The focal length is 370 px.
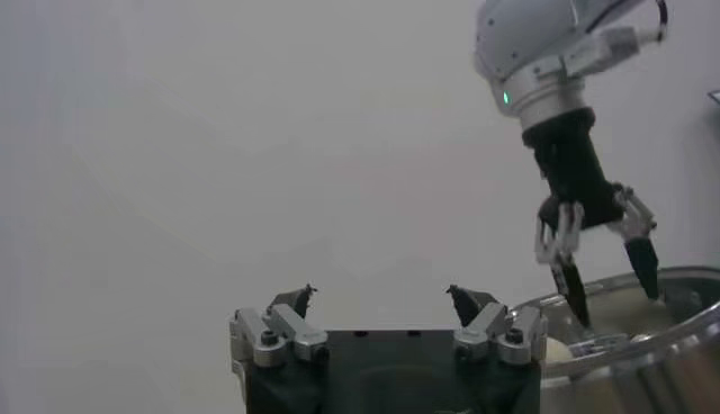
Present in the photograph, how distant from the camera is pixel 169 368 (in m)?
0.652

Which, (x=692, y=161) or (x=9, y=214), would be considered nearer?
(x=9, y=214)

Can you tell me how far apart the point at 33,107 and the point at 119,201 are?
23.3 centimetres

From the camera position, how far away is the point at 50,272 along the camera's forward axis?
0.649 m

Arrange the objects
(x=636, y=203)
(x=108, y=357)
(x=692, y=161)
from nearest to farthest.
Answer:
(x=636, y=203) → (x=108, y=357) → (x=692, y=161)

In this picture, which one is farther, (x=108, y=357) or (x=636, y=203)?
(x=108, y=357)

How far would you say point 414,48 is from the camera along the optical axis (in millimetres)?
774

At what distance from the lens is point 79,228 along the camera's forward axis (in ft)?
2.171

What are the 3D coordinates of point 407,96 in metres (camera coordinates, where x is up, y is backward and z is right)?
(0.231, -0.761, 0.095)

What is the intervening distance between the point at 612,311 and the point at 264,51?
2.396 feet

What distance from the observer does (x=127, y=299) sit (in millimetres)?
658

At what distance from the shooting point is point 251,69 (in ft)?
2.397

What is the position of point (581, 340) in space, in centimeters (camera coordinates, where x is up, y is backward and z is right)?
(-17.0, -47.3, 28.3)

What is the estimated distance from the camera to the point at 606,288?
467 mm

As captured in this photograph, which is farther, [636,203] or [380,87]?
[380,87]

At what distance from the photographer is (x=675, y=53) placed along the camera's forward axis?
2.786 feet

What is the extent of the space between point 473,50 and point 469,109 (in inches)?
5.24

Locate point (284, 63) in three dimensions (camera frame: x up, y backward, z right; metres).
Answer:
(0.290, -0.740, -0.156)

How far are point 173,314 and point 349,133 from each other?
0.469 meters

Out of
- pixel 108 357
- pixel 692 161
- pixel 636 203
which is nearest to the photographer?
pixel 636 203

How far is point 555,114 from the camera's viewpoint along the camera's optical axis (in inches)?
12.51

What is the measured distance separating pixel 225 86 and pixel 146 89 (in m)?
0.146

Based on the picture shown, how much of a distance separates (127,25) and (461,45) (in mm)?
669
